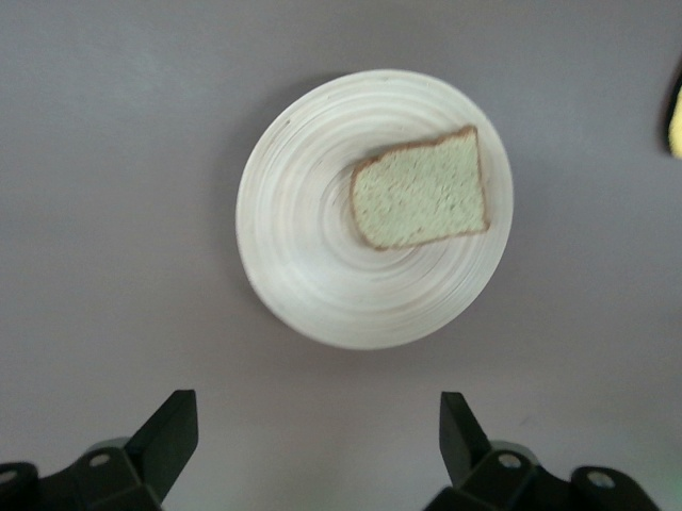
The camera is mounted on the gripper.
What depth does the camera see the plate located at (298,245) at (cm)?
45.5

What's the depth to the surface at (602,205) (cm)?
53.2

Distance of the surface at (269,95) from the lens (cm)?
41.7

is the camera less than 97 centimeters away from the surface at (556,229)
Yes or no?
Yes.

